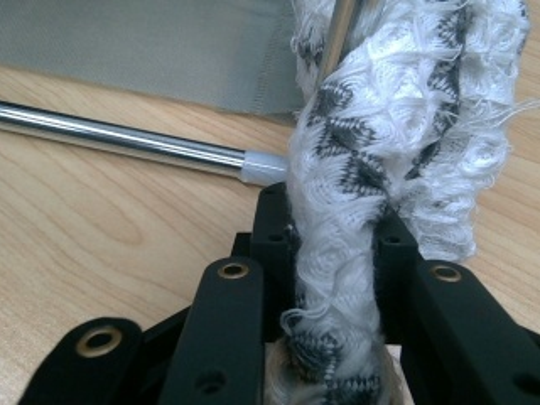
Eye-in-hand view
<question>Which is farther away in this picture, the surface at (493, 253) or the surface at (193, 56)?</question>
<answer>the surface at (193, 56)</answer>
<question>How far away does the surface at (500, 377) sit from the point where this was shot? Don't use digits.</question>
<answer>forty-seven millimetres</answer>
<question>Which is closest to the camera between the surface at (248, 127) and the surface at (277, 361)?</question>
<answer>the surface at (277, 361)</answer>
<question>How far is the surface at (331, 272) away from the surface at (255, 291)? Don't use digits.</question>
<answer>eighteen millimetres</answer>
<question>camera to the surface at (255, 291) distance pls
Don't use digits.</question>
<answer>sixty-six millimetres</answer>
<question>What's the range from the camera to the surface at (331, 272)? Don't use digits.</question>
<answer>seventy-six millimetres</answer>
